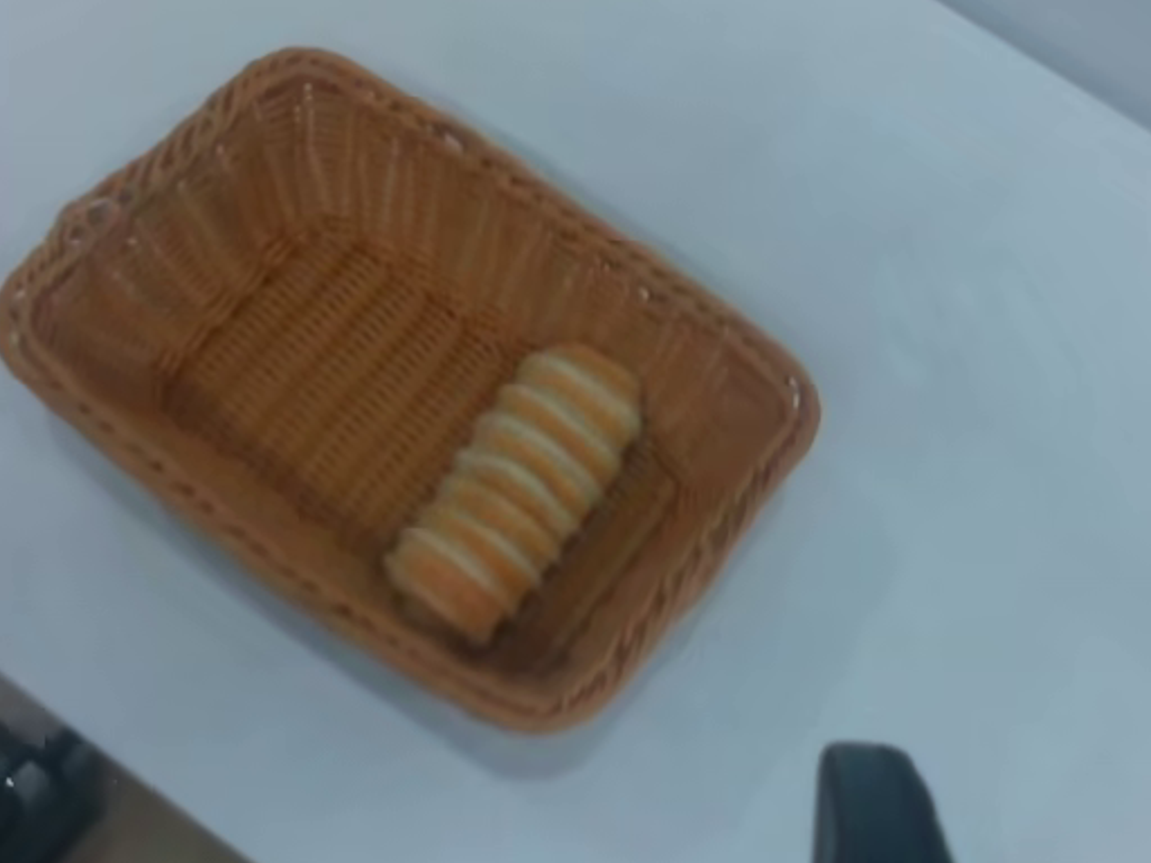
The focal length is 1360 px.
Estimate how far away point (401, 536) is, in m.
0.57
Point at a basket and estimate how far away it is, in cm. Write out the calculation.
Position in the image: (93, 369)
Edge pixels: (116, 173), (702, 591)
Size in pixels = √((702 - 116)² + (591 - 173)²) = 720 px
Real size ≈ 30.2 cm
Depth = focal length × real size / size in pixels = 1360 × 30.2 / 720 = 57.0 cm
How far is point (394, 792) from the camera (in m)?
0.57
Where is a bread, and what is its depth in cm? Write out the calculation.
Position in the image: (513, 493)
Edge pixels: (427, 618), (610, 360)
Size in pixels = √((610 - 427)² + (618 - 360)²) = 316 px
Real size ≈ 14.1 cm
Depth = focal length × real size / size in pixels = 1360 × 14.1 / 316 = 60.7 cm
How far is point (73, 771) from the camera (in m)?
1.46
